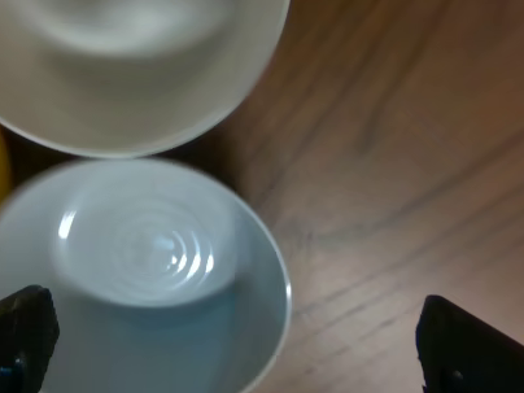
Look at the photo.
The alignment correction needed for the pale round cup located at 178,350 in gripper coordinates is 3 cm to the left and 9 cm down.
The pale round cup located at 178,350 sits 12 cm from the gripper's fingertips.
